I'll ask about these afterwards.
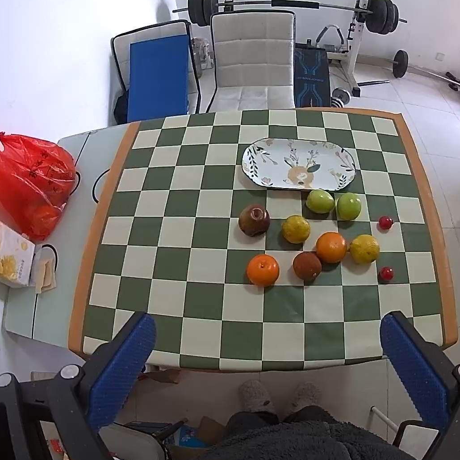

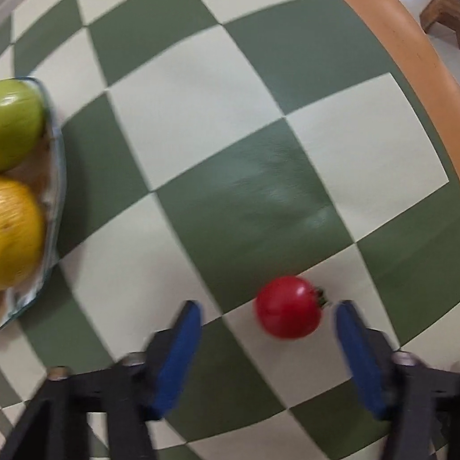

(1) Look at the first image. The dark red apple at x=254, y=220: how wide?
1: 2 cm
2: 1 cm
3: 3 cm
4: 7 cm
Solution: 4
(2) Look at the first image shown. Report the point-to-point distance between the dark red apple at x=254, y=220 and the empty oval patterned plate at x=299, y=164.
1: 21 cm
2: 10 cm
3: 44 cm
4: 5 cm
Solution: 1
